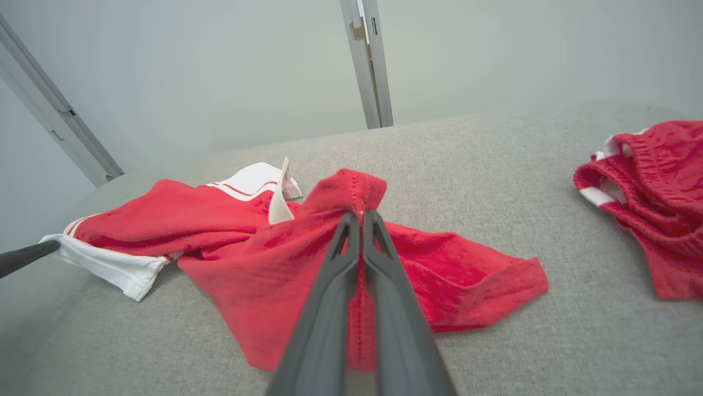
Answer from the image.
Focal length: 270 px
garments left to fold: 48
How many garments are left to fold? There are 48 garments left to fold.
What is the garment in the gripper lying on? It is lying on a grey, fabric-like surface.
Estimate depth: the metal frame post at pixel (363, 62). Looks like 26.1in.
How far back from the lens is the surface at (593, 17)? Maybe 20.6in.
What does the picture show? A gripper is pinching a red and white garment on a grey surface, with another red and white garment off to the right.
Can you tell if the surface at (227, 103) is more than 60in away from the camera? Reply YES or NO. NO
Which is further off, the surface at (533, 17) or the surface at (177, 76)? It would be the surface at (177, 76).
